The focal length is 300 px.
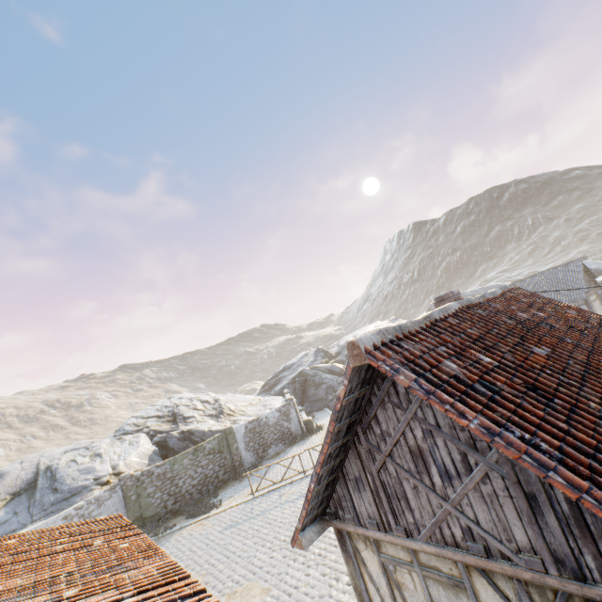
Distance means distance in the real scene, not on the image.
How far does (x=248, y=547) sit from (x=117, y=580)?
7551 millimetres

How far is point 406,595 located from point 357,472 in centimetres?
211

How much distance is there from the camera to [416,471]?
4168 millimetres

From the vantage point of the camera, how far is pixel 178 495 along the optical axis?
17.8 metres

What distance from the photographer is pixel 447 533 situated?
3955mm

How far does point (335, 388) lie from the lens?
3297cm

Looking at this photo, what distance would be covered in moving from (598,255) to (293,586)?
7808 cm

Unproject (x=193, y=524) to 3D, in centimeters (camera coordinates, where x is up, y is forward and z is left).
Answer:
(-1133, 1527, 546)

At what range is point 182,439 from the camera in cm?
2198

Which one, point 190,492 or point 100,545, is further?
point 190,492

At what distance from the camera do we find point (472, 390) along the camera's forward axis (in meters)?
3.39

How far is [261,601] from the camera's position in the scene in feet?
28.1

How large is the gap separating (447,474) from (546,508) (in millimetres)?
1001

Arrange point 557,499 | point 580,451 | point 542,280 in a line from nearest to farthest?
1. point 580,451
2. point 557,499
3. point 542,280

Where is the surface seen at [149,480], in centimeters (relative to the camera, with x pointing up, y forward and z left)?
(-1027, 1725, 871)

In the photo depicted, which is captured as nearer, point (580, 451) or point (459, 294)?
point (580, 451)

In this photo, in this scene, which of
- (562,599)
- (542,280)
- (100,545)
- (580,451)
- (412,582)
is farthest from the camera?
(542,280)

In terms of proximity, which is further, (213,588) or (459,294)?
(213,588)

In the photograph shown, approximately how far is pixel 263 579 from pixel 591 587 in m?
9.68

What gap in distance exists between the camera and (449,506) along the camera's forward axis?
12.6 feet

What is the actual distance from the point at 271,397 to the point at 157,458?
668 inches

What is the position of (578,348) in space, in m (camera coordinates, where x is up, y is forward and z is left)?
(-0.81, 5.14, -4.74)

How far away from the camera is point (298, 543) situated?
5336 millimetres
